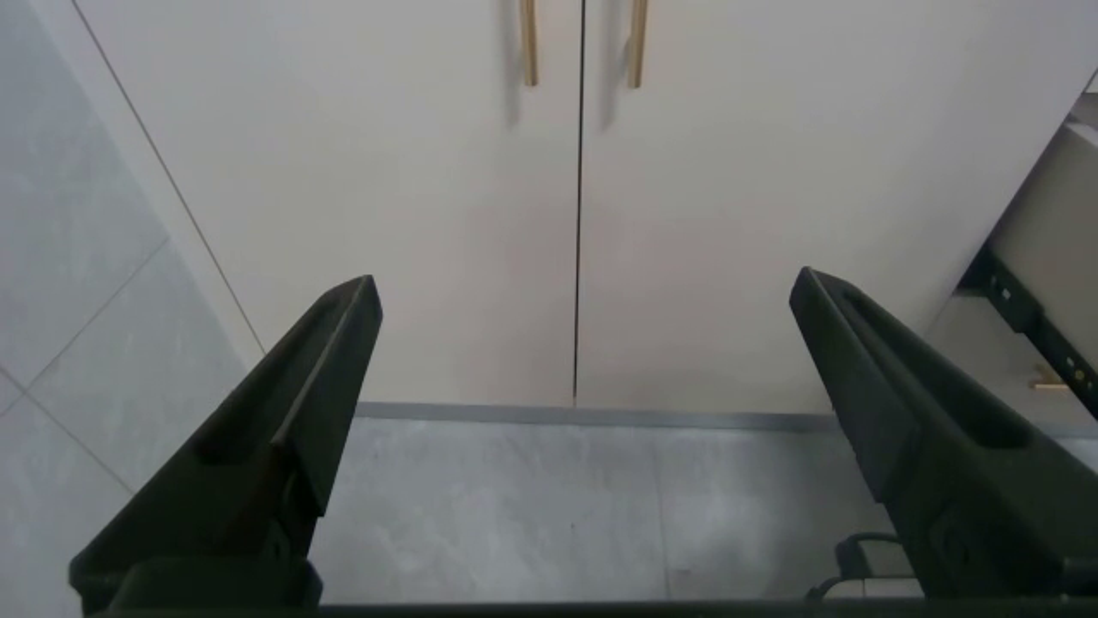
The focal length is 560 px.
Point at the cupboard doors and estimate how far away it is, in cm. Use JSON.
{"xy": [721, 189], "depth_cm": 50.2}
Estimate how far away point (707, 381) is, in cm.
69.0
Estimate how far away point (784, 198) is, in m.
0.504
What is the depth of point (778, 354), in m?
0.648
